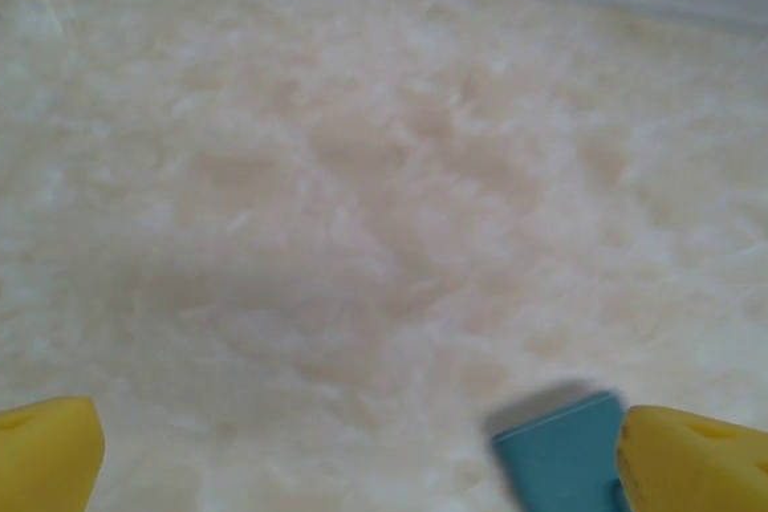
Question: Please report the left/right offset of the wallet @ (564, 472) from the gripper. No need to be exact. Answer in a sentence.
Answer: The left/right displacement of the wallet @ (564, 472) relative to the tool tip is 0.10 meters to the right.

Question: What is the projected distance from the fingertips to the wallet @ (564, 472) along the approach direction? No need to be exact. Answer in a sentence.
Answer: The forward offset of the wallet @ (564, 472) from the gripper's fingertips along the gripper's axis is 0.11 meters.

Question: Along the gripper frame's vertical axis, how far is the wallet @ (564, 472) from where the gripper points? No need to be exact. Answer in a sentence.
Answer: The TCP, moving up or down in the gripper's frame to center on the wallet @ (564, 472), needs to go 0.14 meters down.

